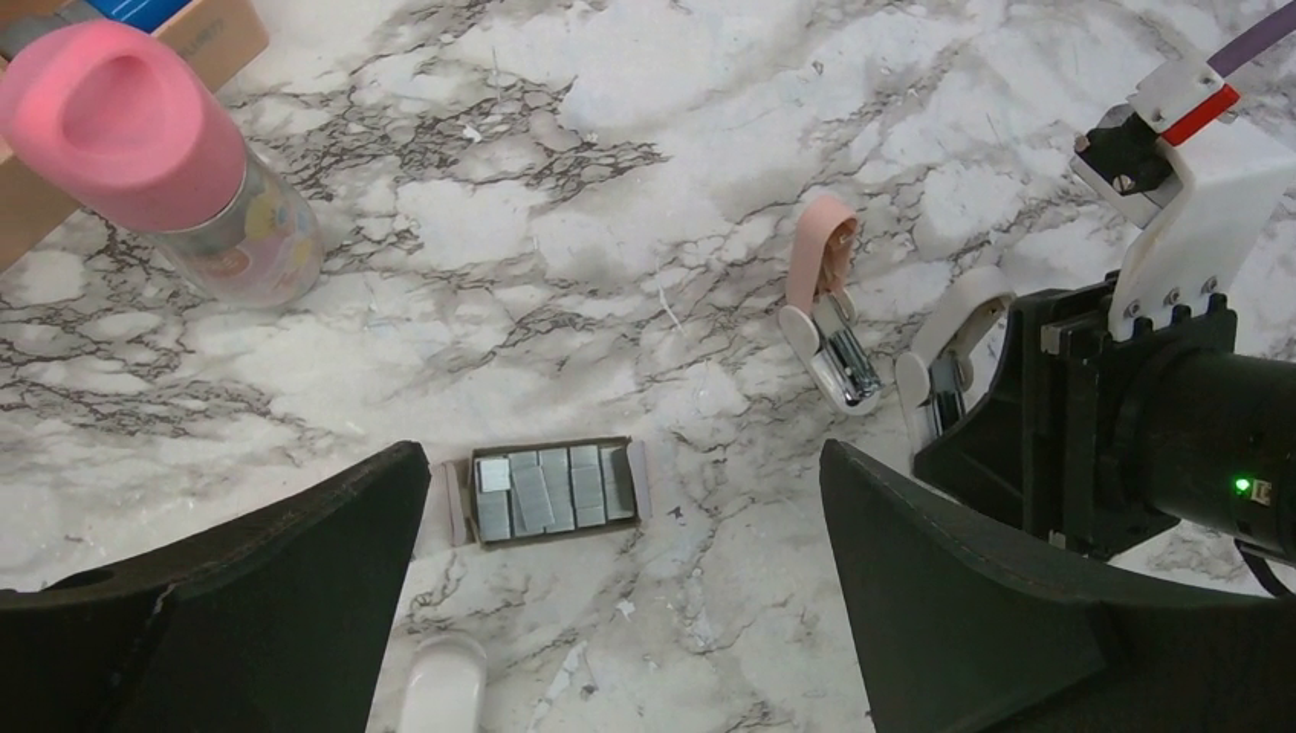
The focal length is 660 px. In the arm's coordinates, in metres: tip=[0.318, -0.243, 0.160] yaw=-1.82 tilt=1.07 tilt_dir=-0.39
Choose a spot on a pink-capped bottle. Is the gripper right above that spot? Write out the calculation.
Pink-capped bottle: pixel (115, 122)
Spot straight below the gripper: (552, 475)
Offset right in the picture ≈ -0.115 m
Offset up in the picture ≈ 0.076 m
Picture right, in the arm's axes = (cos(yaw), sin(yaw)) = (cos(-1.82), sin(-1.82)) = (-0.247, -0.969)
Picture up, in the arm's axes = (-sin(yaw), cos(yaw)) = (0.969, -0.247)
Move = offset right × picture right + offset up × picture up = -0.115 × (-0.247, -0.969) + 0.076 × (0.969, -0.247) = (0.102, 0.093) m
Goal = tip + move = (0.318, -0.243) + (0.102, 0.093) = (0.420, -0.150) m
Distance to move = √(0.102² + 0.093²) = 0.138 m
Lined up (within 0.02 m)? 0.138 ≥ 0.02, so no
